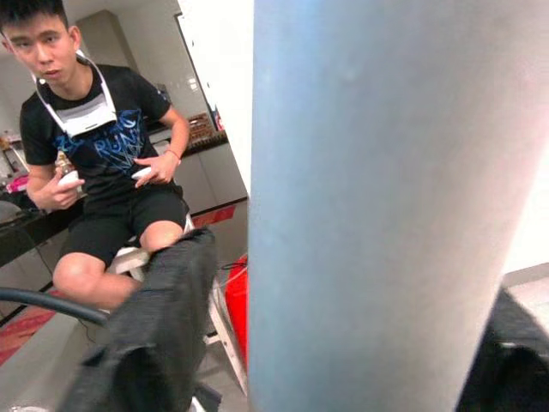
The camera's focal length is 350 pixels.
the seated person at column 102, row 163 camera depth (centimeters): 120.3
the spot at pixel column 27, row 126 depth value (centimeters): 111.4
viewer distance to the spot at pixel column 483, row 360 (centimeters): 6.1
